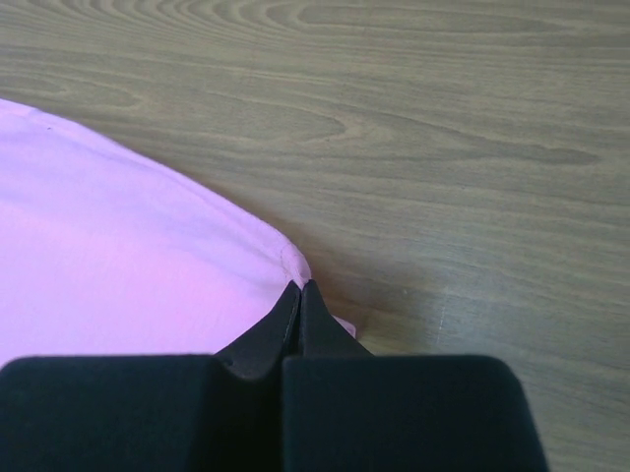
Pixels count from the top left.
Which would the camera see as farther away: the spot at pixel <215, 136> or the spot at pixel <455, 306>?
A) the spot at pixel <455, 306>
B) the spot at pixel <215, 136>
B)

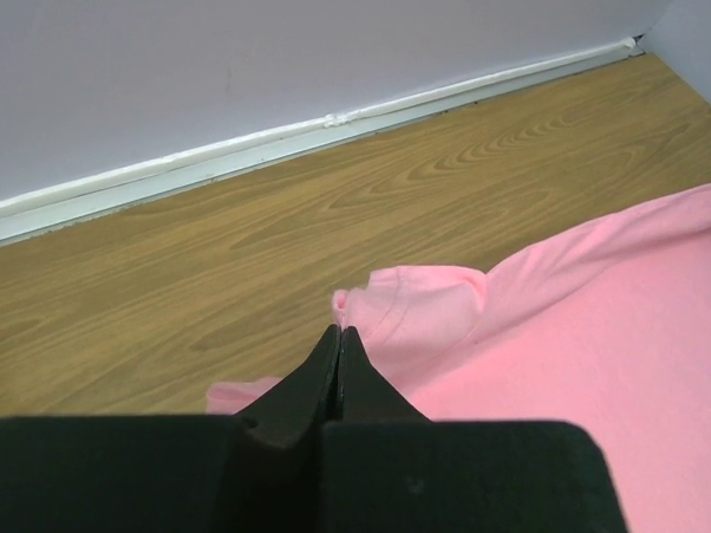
Which would the camera see as farther away: the spot at pixel <311, 121> or the spot at pixel <154, 270>?
A) the spot at pixel <311, 121>
B) the spot at pixel <154, 270>
A)

